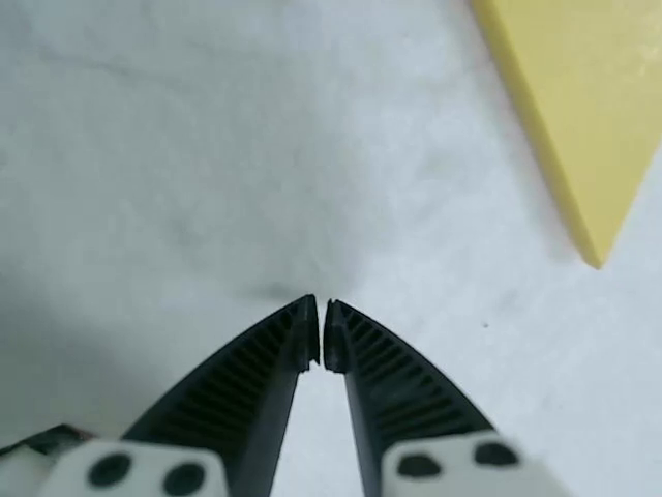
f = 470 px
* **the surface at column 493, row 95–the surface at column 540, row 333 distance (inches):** 3
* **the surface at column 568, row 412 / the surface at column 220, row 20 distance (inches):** 6
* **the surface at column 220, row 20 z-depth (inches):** 4
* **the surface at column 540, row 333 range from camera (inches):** 6
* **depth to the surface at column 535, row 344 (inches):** 6
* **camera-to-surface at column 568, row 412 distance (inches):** 6
